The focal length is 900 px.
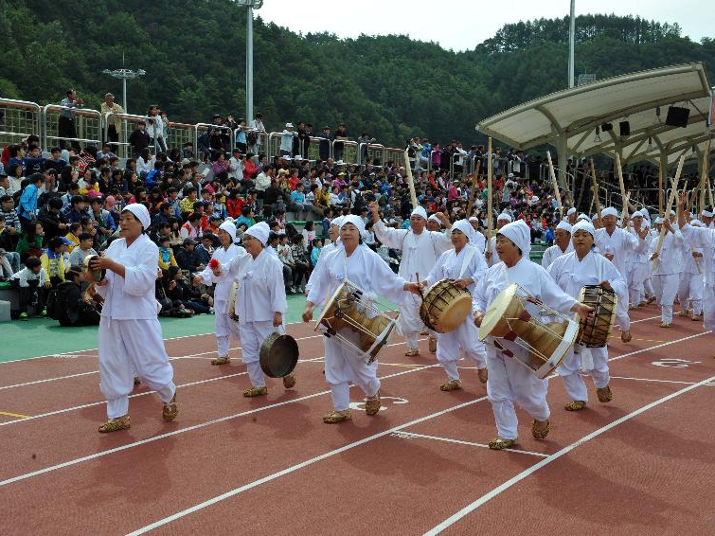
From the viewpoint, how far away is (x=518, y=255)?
7.84 metres

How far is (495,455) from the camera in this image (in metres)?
7.42

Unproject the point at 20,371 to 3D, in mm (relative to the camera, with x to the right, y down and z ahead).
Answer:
(-4204, 1293, 11212)

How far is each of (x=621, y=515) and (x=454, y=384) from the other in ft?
13.9

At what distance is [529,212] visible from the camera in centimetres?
3044

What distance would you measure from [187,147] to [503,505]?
18.5 metres

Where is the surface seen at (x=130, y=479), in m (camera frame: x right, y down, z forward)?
(-1.71, 1.59, 6.75)

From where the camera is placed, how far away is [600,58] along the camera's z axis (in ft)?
227

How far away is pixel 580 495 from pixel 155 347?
405 centimetres

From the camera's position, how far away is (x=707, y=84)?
78.9 ft

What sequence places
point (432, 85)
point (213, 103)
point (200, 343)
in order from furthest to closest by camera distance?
point (432, 85) > point (213, 103) > point (200, 343)

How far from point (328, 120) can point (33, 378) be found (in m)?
43.3

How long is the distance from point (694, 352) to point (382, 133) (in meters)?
47.2

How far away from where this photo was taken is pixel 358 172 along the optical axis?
1085 inches

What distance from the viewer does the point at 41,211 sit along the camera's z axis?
1599cm

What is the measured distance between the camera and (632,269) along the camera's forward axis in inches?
722

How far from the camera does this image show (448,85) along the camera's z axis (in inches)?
2822

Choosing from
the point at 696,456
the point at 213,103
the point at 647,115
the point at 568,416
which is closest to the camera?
the point at 696,456

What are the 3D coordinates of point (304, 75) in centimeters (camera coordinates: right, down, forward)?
(-309, -1123, 5238)

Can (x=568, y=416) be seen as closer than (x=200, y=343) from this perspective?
Yes

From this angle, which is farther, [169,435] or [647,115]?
[647,115]

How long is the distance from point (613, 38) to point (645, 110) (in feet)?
178

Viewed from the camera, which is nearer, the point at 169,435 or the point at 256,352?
the point at 169,435
